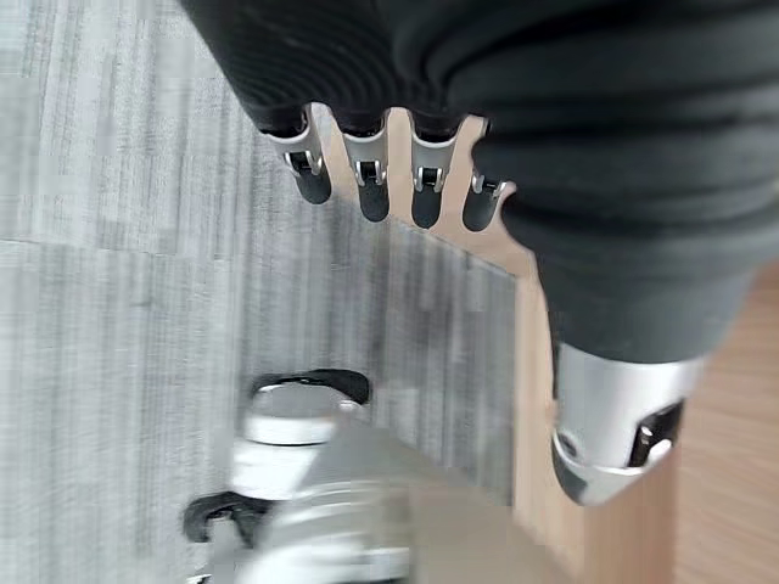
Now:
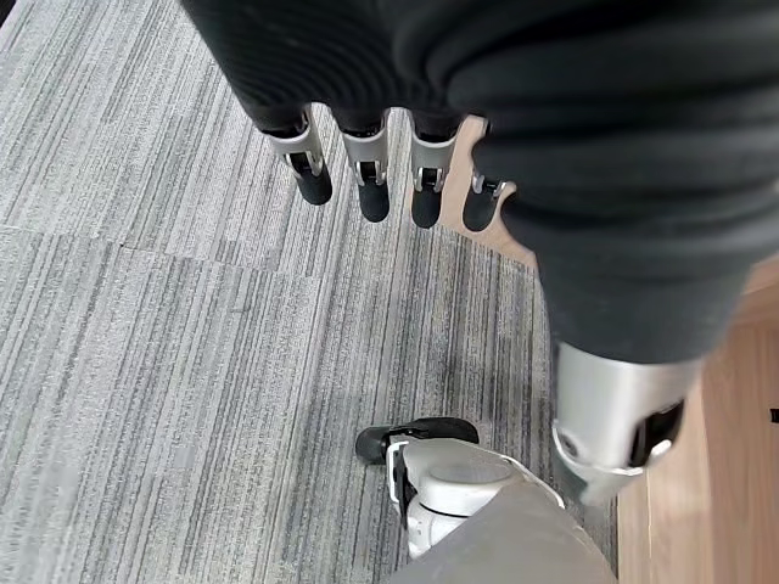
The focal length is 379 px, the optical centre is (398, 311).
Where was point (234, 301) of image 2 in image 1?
[130, 292]
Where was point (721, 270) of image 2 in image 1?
on the gripper
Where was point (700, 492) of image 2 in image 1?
hidden
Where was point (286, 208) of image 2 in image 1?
[177, 176]
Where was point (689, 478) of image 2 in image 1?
hidden
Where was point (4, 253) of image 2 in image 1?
out of view
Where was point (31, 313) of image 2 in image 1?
out of view
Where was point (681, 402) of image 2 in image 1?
on the gripper
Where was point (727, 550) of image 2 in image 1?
hidden
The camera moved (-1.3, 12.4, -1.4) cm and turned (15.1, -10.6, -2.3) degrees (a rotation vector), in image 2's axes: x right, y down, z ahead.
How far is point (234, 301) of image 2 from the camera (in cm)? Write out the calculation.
Match in image 1: (130, 292)
Lens distortion: small
With the camera's turn undone = (130, 292) rotated by (-15.1, 10.6, 2.3) degrees = (220, 382)
Parallax in y = 382 - 301 = 81 px
Pixels from centre = 382 - 311 = 71 px
Depth = (focal length · move down - pixels from centre · move ahead) / parallax = (379 · 12.4 - 71 · (-1.4)) / 81 = (4699.6 - (-99.4)) / 81 = 4799 / 81 = 59.2 cm
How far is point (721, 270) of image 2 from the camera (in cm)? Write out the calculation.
Match in image 1: it moves with the camera, so can't triangulate
Estimated depth ≈ 5.4 cm
